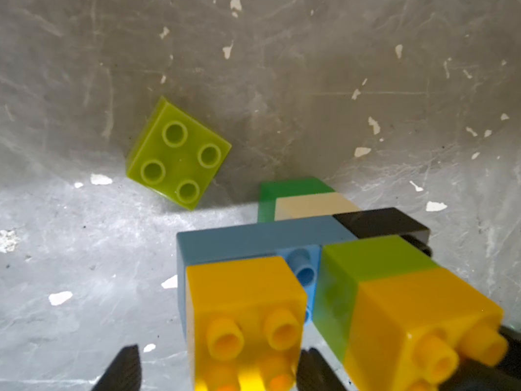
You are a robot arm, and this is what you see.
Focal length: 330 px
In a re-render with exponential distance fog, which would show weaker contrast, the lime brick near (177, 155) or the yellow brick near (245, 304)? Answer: the lime brick
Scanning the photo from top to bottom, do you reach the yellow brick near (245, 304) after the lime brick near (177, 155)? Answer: yes
